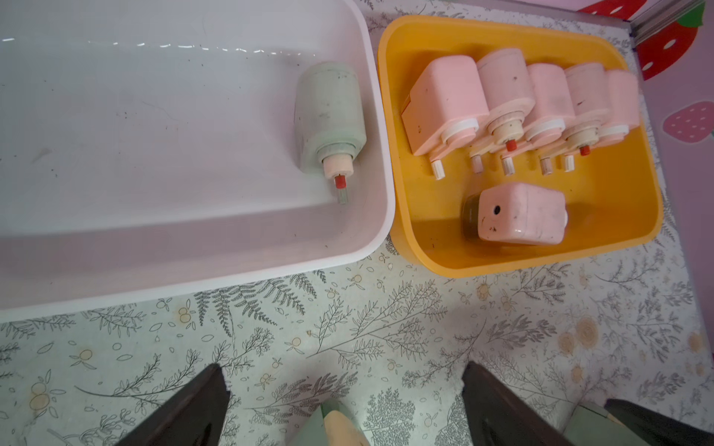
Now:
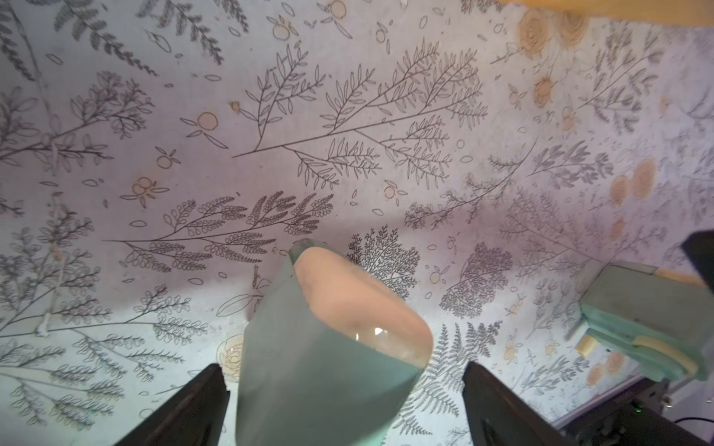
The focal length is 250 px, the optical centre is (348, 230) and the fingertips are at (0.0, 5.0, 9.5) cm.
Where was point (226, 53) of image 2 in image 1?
[306, 309]
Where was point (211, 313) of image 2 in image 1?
out of view
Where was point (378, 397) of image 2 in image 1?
out of view
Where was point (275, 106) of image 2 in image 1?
[327, 329]
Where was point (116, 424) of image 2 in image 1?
out of view
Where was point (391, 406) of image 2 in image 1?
out of view
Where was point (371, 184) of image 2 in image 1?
[379, 362]
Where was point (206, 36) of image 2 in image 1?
[298, 304]
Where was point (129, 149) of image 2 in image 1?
[261, 361]
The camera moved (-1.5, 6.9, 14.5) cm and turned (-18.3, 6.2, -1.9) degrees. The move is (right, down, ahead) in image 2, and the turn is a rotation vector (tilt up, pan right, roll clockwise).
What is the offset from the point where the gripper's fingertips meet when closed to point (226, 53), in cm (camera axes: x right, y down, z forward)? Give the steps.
Same point in image 1: (306, 309)
Lens distortion: small, but non-square pixels can throw off triangulation
Depth ≈ 11.9 cm
Right of the camera ≈ -5.8 cm
Down from the camera ≈ -7.9 cm
From the fingertips = (right, down, depth) - fingertips = (-5.8, -7.9, 11.9) - (0.0, 5.0, 9.5) = (-5.8, -12.9, 2.4) cm
Between the fingers? no
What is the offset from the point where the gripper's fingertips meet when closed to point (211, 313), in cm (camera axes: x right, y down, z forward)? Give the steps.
Same point in image 1: out of view, so can't triangulate
Depth ≈ 13.8 cm
Right of the camera ≈ -7.5 cm
Down from the camera ≈ 4.2 cm
From the fingertips = (right, down, depth) - fingertips = (-7.5, 4.2, 13.8) - (0.0, 5.0, 9.5) = (-7.5, -0.8, 4.3) cm
Between the fingers? no
